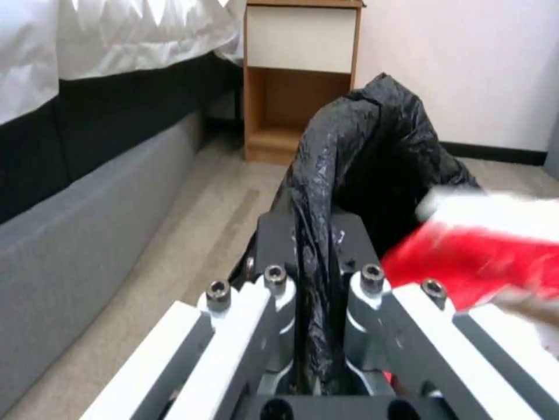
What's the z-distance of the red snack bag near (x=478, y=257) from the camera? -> 14.2 centimeters
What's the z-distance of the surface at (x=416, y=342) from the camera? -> 6.9 centimeters
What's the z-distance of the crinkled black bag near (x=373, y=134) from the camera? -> 16.5 centimeters
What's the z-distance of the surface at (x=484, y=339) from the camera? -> 7.2 centimeters
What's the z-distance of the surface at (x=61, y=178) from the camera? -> 46.7 centimeters
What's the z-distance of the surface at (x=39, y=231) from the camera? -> 40.5 centimeters
